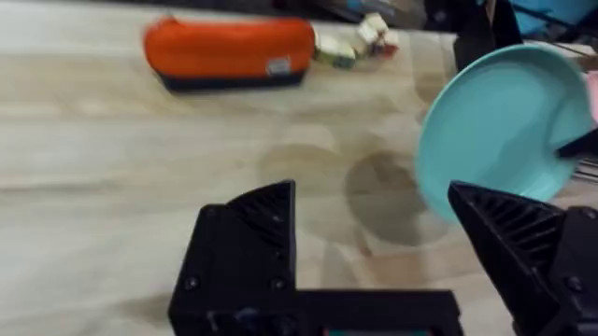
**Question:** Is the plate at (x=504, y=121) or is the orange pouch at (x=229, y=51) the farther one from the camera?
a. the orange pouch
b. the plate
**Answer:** a. the orange pouch

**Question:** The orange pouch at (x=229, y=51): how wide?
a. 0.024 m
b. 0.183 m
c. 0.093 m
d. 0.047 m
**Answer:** c. 0.093 m

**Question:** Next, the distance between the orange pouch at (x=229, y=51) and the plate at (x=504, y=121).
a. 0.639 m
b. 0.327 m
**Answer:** b. 0.327 m

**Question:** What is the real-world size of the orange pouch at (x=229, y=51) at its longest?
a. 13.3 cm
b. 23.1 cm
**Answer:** b. 23.1 cm

